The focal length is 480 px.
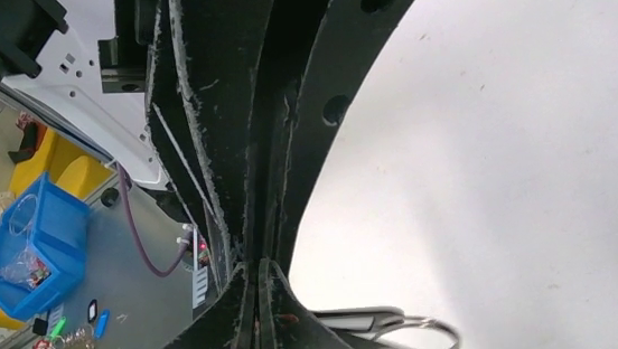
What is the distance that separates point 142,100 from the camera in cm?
52.0

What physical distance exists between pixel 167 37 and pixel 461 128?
0.428 metres

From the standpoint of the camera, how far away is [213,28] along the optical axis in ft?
0.335

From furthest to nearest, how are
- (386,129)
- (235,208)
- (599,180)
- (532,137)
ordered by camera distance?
(386,129), (532,137), (599,180), (235,208)

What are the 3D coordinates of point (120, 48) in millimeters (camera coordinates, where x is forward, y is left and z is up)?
(162, 64, 43)

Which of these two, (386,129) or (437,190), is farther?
(386,129)

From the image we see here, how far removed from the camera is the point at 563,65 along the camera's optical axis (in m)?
0.481

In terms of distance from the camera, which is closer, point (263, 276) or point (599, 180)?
point (263, 276)

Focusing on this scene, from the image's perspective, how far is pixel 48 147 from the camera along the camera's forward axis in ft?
9.318

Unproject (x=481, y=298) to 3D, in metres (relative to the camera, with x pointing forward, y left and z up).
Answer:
(0.401, -0.140, -0.101)

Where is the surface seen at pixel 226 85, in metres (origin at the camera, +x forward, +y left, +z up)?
(0.114, 0.020, 0.021)

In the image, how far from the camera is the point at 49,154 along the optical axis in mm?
2788

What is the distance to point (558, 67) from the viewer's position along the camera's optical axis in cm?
48.4

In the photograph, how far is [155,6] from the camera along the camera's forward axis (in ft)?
0.417

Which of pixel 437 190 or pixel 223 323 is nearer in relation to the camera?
pixel 223 323

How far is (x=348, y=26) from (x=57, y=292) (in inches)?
34.52

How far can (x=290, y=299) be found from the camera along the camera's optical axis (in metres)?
0.107

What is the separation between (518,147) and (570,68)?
0.290 ft

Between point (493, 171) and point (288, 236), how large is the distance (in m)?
0.357

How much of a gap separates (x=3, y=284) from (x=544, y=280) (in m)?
0.872

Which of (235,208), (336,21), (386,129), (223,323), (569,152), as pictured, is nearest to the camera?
(223,323)

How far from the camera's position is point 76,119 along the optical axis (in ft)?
1.564

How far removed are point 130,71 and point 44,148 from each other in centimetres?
315.4
